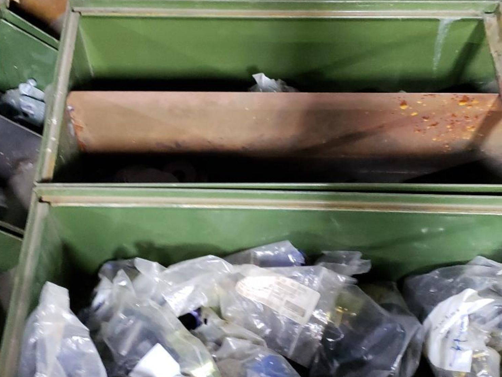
The distance from the camera to the hardware in plastic bag seen at (162,285) is forty-seven centimetres.
When the plastic bag with hardware seen at (283,306) and the green metal bin seen at (311,66) are compared by camera distance, the farther is the green metal bin.
The estimated distance from the hardware in plastic bag seen at (162,285) to the plastic bag with hardware seen at (283,306) is seven centimetres.
The estimated depth of the surface at (231,32) from the camera is fifty-four centimetres.
The front-to-back separation from the surface at (67,212) back to the surface at (3,130) is nine centimetres.
The straight-line distance between the surface at (273,224) and the green metal bin seen at (311,66) is fourteen centimetres.
Relative to the camera, the surface at (273,224) sits at a depth of forty-seven centimetres.
Between the surface at (3,130) and the surface at (67,212), the distance is twelve centimetres.
